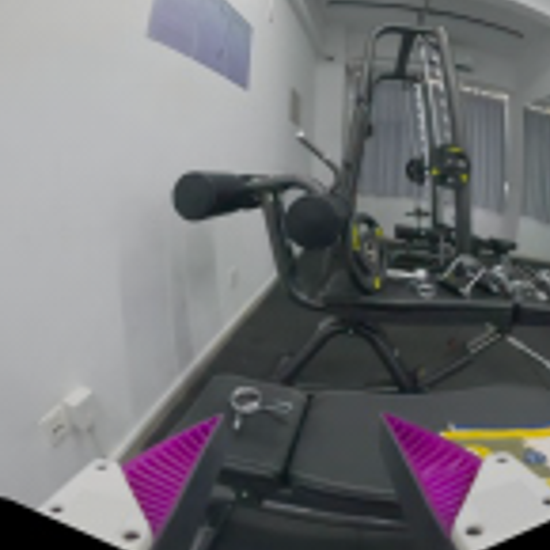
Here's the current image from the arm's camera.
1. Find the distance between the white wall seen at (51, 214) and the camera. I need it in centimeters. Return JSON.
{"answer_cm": 69}
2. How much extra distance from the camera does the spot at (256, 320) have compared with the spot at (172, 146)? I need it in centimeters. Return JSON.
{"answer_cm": 102}
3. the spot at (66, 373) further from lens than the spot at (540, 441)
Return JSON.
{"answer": true}
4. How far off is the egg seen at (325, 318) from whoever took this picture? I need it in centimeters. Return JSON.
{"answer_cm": null}
